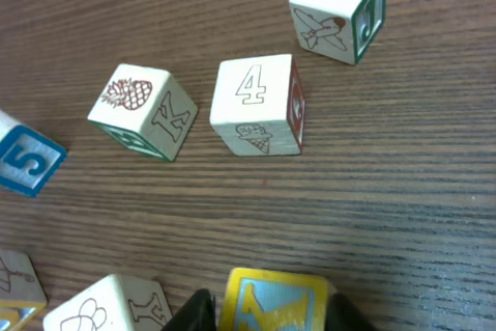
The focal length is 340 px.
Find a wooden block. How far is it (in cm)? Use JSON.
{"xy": [258, 107], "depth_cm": 12.4}
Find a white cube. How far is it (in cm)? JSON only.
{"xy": [145, 109], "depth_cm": 13.9}
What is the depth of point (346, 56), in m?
0.15
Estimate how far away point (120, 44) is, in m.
0.21
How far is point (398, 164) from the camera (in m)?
0.13
